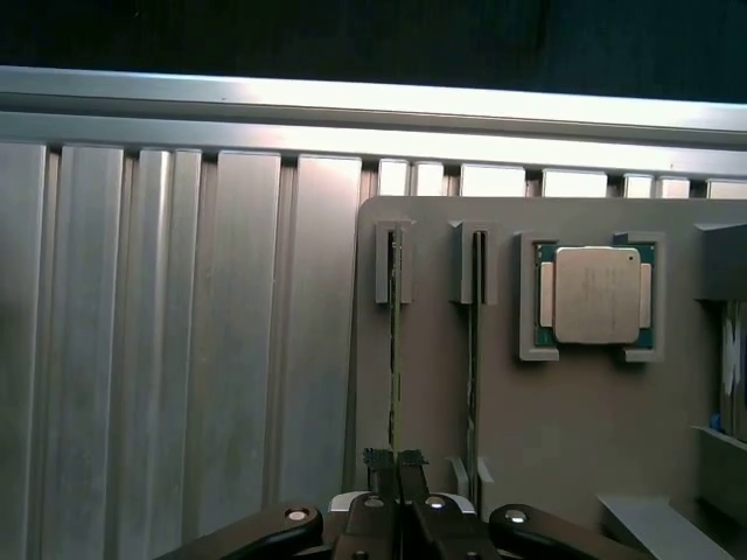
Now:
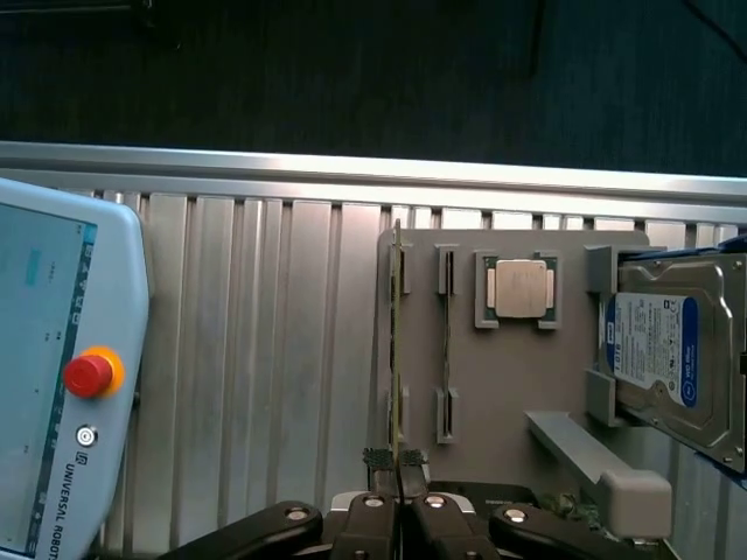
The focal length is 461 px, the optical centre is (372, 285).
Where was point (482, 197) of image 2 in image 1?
[526, 146]
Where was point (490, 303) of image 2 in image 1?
[545, 320]
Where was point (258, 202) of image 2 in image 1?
[162, 153]
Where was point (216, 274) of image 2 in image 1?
[94, 270]
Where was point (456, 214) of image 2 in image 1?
[485, 172]
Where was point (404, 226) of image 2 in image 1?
[400, 193]
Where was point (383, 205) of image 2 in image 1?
[365, 159]
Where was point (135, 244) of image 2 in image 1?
out of view
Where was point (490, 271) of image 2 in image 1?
[546, 265]
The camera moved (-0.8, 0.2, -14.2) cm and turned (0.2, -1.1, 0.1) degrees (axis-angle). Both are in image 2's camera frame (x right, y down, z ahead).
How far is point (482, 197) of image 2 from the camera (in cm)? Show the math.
Match in image 1: (526, 146)
Lens distortion: small
Without the rotation = (526, 146) rotated by (-0.2, 1.1, -0.1) degrees = (535, 147)
Disparity in x = 535 - 482 = 53 px
Pixels from centre = 535 - 372 = 163 px
Depth = (focal length * move right - pixels from centre * move ahead) / disparity = (461 * (-0.8) - 163 * (-14.2)) / 53 = (-368.8 - (-2314.6)) / 53 = 1945.8 / 53 = 36.7 cm
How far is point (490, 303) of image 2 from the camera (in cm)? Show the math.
Match in image 1: (545, 320)
Lens distortion: small
Without the rotation = (545, 320) rotated by (-0.2, 1.1, -0.1) degrees = (555, 322)
Disparity in x = 555 - 490 = 65 px
Pixels from centre = 555 - 372 = 183 px
Depth = (focal length * move right - pixels from centre * move ahead) / disparity = (461 * (-0.8) - 183 * (-14.2)) / 65 = (-368.8 - (-2598.6)) / 65 = 2229.8 / 65 = 34.3 cm
